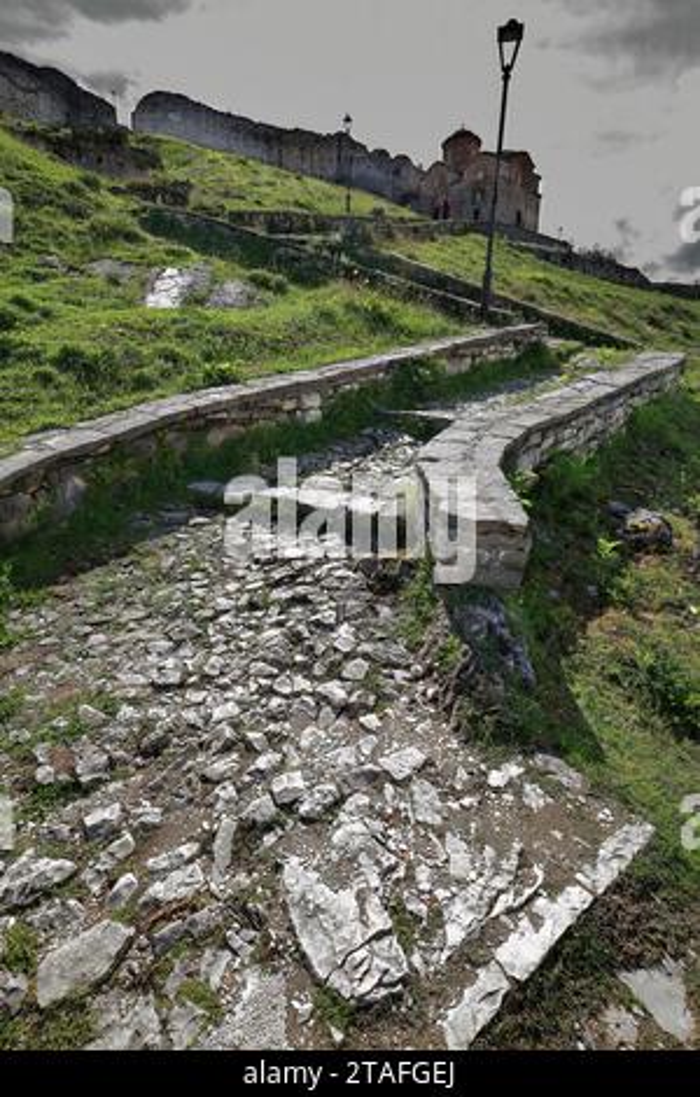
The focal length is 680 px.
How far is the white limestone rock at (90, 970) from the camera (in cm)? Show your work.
Opposite edges: (34, 990), (133, 934)
Real span: about 38.0 cm
Span in the image = sqrt((133 - 34)^2 + (990 - 934)^2) = 114 px
Depth = focal length * real span / span in the image = 680 * 38.0 / 114 = 226.7 cm
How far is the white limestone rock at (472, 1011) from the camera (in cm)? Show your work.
Opposite edges: (504, 972), (445, 1045)
Real span: about 29.9 cm
Span in the image = sqrt((504 - 445)^2 + (1045 - 972)^2) = 94 px
Depth = focal length * real span / span in the image = 680 * 29.9 / 94 = 216.3 cm
